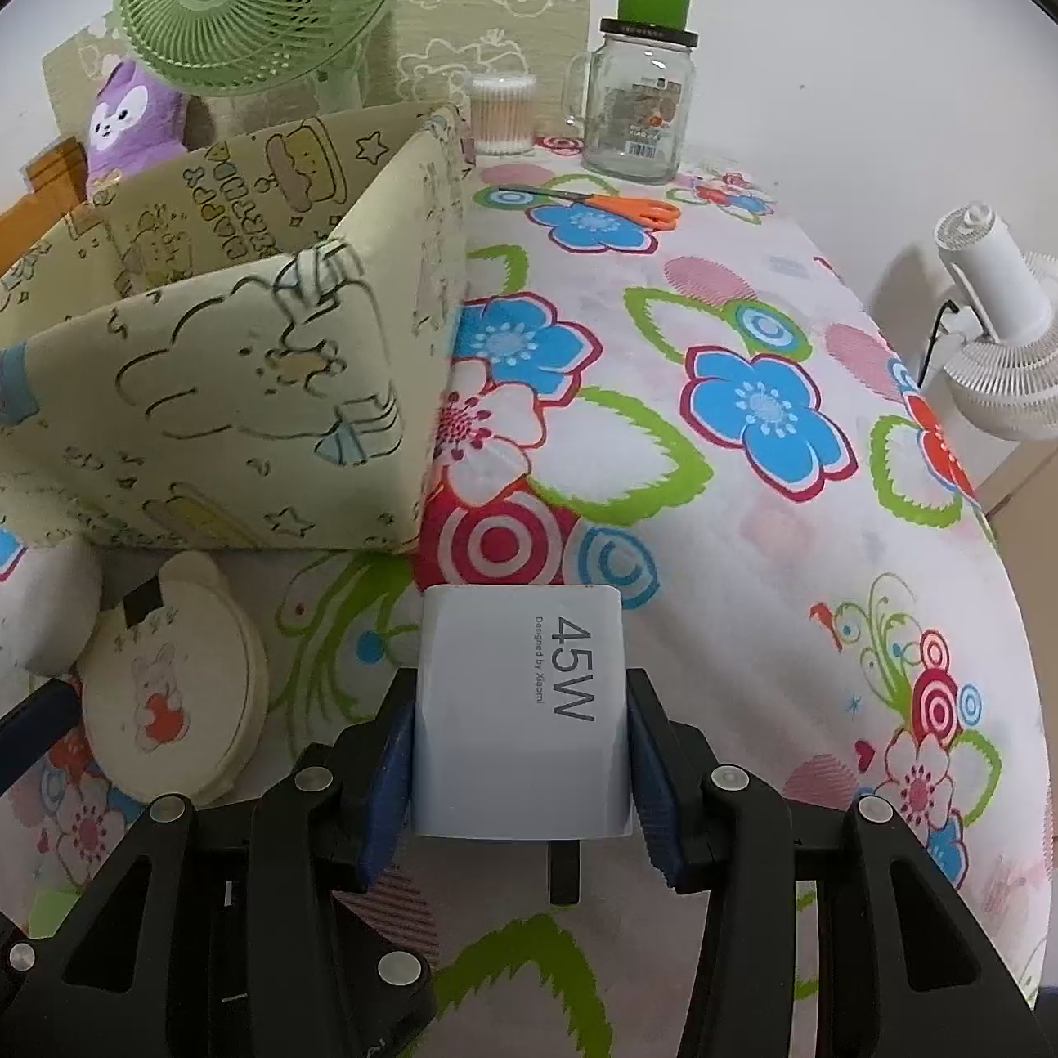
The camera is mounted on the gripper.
How wide is the white charger block at (522, 735), so I know how far to open the claw? -> Something like 4.3 centimetres.
Give an estimate of the distance between the fabric box at (218, 355) and the white charger block at (522, 735). -> 9.4 centimetres
Which object, the white charger block at (522, 735) or the fabric box at (218, 355), has more distance to the camera? -> The white charger block is deeper.
